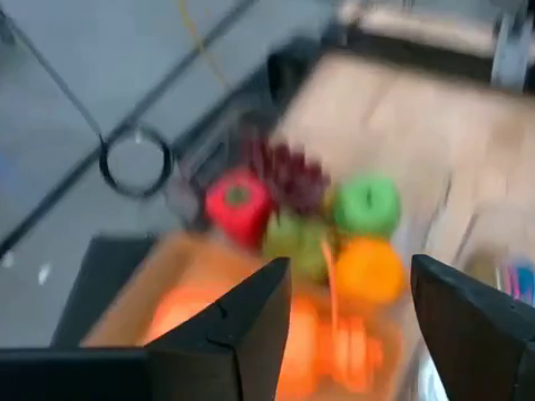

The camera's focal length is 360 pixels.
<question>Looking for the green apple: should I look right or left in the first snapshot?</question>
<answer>right</answer>
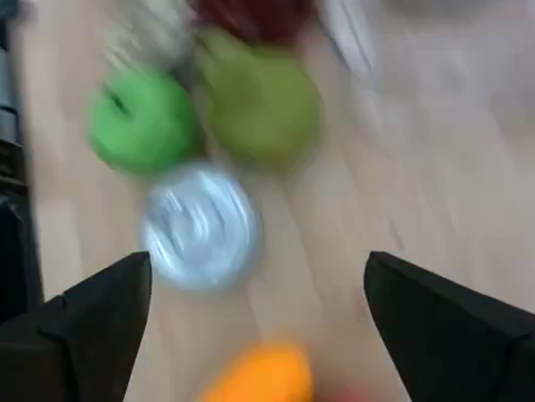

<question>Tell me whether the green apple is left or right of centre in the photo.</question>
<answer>left</answer>
